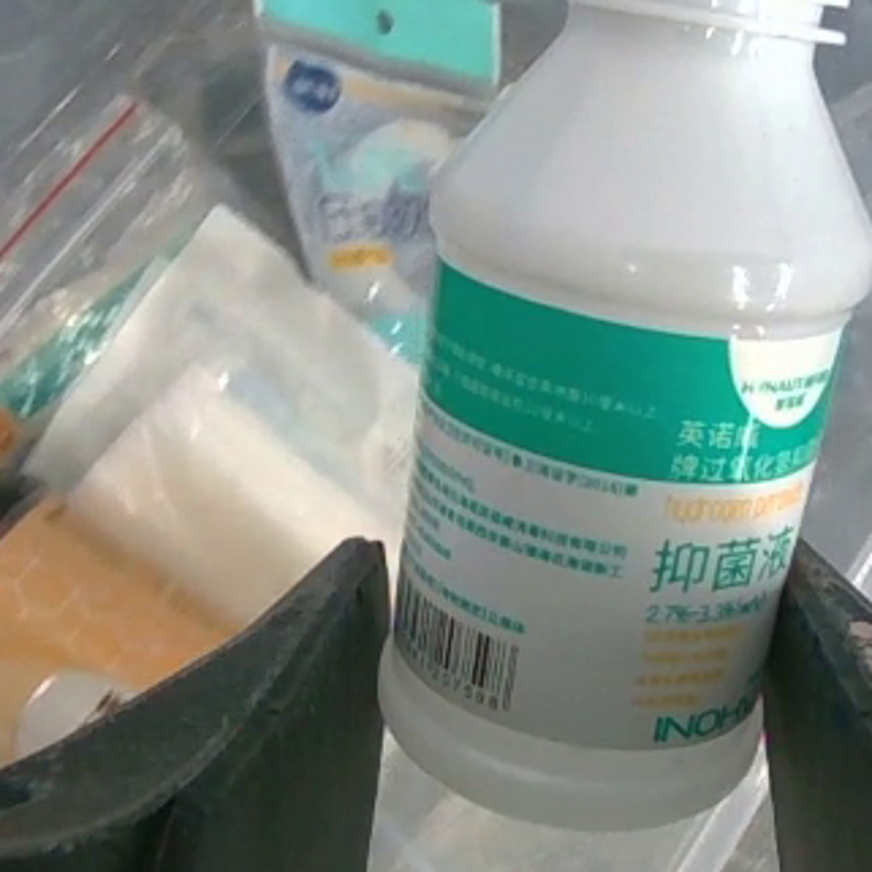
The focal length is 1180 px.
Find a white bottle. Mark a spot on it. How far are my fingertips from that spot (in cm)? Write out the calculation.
Where the fingertips would meet: pixel (573, 558), depth: about 14.9 cm
White bottle: pixel (653, 232), depth: about 10.1 cm
Ahead = object depth - fingertip depth = 10.1 - 14.9 = -4.8 cm
Right of the fingertips: about 0.7 cm
Down from the fingertips: about -3.4 cm
Total distance = sqrt(ahead^2 + right^2 + down^2) = sqrt((-4.8)^2 + 0.7^2 + (-3.4)^2) = 5.9 cm
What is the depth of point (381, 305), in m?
0.222
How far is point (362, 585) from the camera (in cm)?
12.1
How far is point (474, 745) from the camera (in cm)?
11.9
